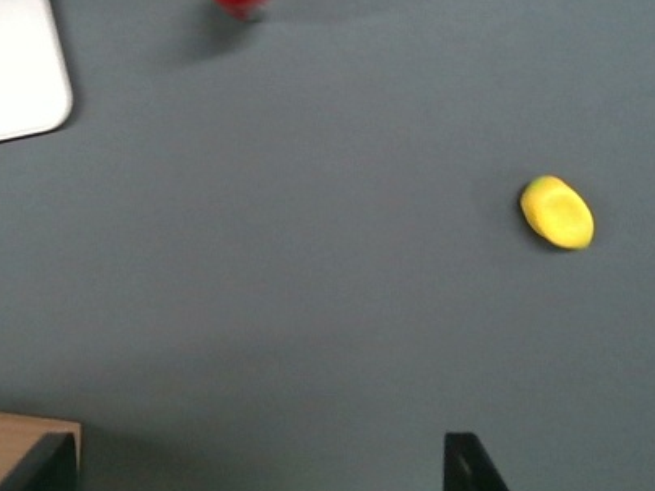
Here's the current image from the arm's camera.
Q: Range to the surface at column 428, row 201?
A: 663 mm.
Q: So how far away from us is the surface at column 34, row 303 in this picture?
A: 664 mm.
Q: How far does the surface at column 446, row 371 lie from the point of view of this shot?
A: 706 mm.
